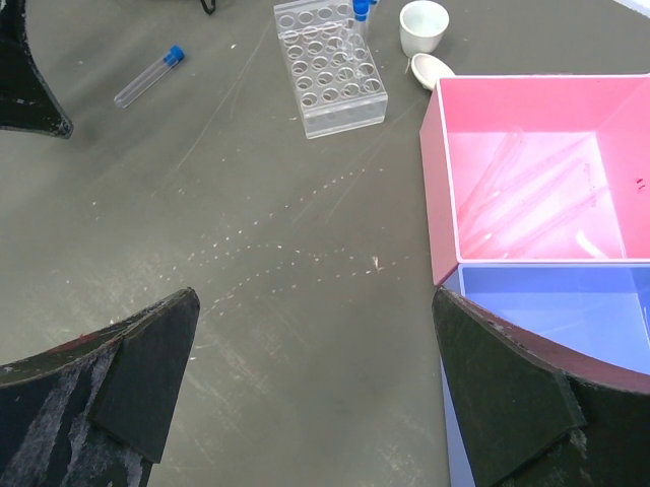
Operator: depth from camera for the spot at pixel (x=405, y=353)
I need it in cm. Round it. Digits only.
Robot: 30
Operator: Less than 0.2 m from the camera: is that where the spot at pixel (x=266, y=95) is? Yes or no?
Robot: no
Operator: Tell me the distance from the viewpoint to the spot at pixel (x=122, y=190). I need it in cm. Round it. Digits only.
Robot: 36
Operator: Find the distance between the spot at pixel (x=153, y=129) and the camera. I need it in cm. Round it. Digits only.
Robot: 38
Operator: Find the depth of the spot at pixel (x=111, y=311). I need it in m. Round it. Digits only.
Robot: 0.32
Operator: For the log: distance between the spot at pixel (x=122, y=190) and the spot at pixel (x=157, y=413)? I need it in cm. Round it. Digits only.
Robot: 30
